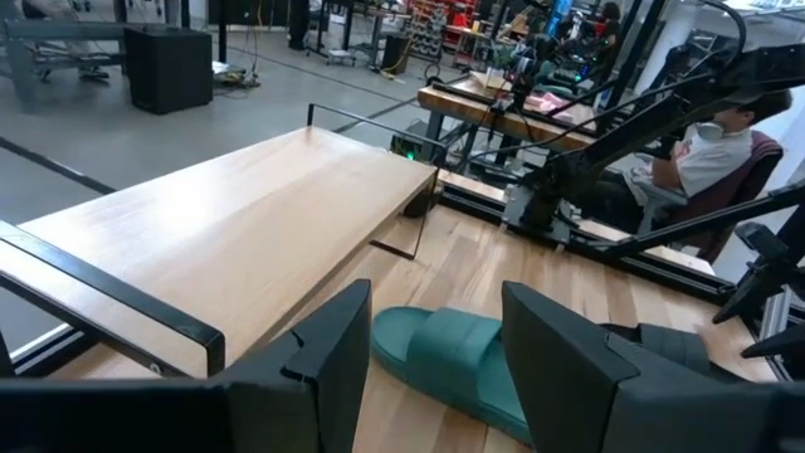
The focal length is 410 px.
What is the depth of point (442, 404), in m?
0.411
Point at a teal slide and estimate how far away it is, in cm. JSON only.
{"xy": [437, 347], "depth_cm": 40.9}
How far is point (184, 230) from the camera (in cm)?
31.8
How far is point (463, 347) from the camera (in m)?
0.406
